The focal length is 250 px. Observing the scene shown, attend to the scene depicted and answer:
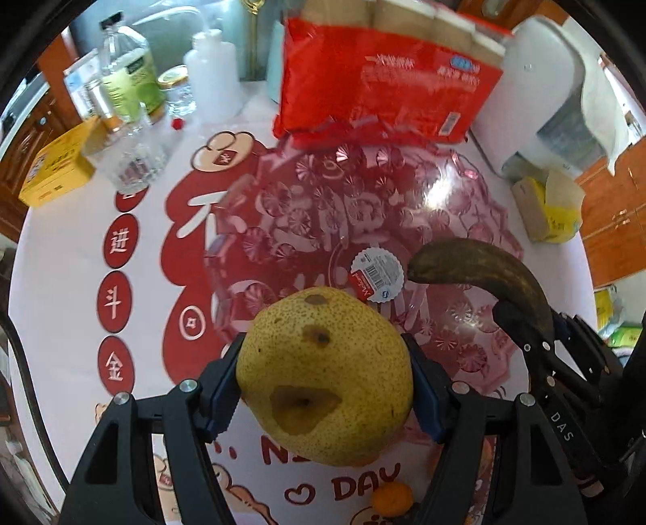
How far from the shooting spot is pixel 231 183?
23.7cm

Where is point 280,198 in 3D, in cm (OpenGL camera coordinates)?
(-3.4, 6.1, -19.3)

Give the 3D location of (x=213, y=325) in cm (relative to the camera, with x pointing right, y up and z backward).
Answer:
(-9.4, -4.4, -19.9)

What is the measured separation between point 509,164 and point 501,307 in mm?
294

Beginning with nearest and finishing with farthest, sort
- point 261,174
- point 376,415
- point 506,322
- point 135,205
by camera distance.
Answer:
point 376,415
point 506,322
point 261,174
point 135,205

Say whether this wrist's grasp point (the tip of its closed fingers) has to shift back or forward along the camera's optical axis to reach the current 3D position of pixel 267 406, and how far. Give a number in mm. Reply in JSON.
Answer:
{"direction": "back", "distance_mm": 54}

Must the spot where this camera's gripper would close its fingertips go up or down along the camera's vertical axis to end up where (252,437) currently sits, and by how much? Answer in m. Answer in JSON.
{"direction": "down", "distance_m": 0.108}

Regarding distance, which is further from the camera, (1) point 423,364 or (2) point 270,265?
(2) point 270,265

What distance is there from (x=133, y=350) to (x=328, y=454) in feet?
0.699

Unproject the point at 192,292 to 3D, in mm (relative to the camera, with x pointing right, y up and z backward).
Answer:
(-116, -17, -203)

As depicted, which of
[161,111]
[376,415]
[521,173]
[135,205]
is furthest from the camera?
[521,173]

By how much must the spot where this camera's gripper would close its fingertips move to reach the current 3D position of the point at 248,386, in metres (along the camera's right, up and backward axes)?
(-0.026, -0.006, 0.050)

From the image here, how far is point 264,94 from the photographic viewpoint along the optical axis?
0.283 meters

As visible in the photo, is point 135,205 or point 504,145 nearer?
point 135,205

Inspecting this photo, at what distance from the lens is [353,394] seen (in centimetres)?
6.8

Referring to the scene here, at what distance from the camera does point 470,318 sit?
0.675 feet

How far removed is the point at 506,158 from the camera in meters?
0.263

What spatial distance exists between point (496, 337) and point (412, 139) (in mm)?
202

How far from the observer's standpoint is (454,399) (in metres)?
0.067

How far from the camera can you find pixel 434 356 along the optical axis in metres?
0.217

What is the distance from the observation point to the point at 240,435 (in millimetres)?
176

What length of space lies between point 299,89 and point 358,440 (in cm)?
25.5

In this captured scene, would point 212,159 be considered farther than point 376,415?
Yes

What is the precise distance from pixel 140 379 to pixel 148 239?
139 millimetres

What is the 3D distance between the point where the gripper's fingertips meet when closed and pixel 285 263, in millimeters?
89

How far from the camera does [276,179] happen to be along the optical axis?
187mm

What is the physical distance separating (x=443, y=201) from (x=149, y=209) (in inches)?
12.46
